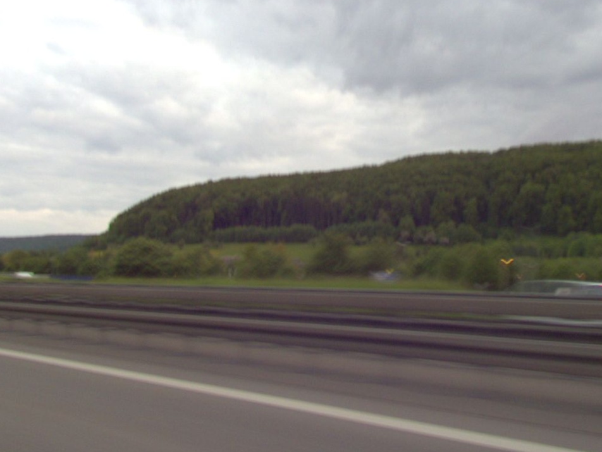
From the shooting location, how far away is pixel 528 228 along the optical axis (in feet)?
133

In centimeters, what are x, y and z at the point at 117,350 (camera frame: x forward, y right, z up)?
(1165, -343, -226)

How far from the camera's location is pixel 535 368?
21.1 ft

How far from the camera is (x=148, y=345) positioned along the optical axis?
12.8 m

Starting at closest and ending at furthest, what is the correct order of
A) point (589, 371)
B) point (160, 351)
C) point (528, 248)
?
1. point (589, 371)
2. point (160, 351)
3. point (528, 248)

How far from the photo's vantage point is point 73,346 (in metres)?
12.8

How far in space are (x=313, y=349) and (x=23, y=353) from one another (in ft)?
20.9

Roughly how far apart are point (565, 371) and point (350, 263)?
73.3 metres

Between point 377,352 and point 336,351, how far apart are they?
64 cm

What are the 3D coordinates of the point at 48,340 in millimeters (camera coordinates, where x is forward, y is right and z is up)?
(13814, -5620, -2484)

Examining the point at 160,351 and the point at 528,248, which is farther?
the point at 528,248

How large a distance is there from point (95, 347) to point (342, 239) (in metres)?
67.7

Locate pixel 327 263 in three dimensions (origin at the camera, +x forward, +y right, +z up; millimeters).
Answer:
(78868, 3224, -4518)

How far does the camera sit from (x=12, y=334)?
15.1m

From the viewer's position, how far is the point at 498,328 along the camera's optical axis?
965cm

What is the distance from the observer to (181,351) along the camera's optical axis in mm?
11752

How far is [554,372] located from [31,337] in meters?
12.0

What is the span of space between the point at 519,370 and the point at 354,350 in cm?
210

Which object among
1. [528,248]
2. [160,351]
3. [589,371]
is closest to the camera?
[589,371]

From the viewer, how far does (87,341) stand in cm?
1368

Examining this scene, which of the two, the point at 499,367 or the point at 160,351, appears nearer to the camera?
the point at 499,367

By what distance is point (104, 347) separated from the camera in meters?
12.7
